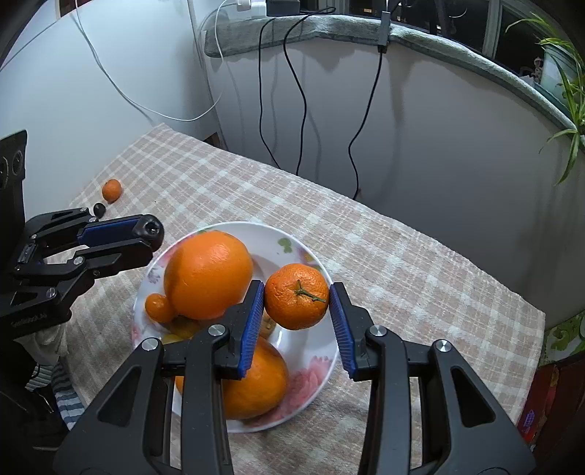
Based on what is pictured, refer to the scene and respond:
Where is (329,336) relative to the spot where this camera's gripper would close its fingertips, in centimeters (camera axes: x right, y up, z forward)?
(2.4, -3.9, 1.7)

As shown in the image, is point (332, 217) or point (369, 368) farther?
point (332, 217)

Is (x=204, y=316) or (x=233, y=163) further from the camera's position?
(x=233, y=163)

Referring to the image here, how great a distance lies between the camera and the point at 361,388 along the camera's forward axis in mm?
144

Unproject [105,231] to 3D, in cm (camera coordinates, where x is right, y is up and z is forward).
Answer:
(-13.1, 0.0, 11.6)

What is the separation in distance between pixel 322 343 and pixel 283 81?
0.44 m

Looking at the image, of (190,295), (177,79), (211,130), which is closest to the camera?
(190,295)

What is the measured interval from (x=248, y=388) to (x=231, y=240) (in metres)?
0.10

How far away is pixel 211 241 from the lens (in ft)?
0.51

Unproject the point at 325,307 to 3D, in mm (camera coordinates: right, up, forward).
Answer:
(16, -40, 112)

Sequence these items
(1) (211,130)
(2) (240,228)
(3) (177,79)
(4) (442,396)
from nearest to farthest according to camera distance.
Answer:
(4) (442,396) → (2) (240,228) → (3) (177,79) → (1) (211,130)

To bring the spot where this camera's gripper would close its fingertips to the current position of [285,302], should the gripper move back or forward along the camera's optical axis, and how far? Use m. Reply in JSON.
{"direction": "back", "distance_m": 0.021}

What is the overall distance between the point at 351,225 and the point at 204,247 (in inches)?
5.97

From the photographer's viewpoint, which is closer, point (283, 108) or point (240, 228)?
point (240, 228)

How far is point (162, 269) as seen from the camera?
183 mm

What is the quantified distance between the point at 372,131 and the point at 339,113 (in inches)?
2.67

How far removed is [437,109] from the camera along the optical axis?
0.25 meters

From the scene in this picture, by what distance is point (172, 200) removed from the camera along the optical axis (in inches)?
10.82

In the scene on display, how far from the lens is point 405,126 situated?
1.000ft

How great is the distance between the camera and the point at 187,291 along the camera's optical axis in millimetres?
139

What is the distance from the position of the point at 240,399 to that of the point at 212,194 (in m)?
0.24

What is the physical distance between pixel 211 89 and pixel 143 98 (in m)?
0.20

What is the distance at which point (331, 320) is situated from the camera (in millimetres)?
153

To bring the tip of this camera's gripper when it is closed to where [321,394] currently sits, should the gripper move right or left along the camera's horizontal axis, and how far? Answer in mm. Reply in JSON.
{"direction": "right", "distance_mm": 21}

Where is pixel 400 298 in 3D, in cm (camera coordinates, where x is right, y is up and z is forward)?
(9.8, -6.3, 18.6)

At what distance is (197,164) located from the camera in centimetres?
30.9

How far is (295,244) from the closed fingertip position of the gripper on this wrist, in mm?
64
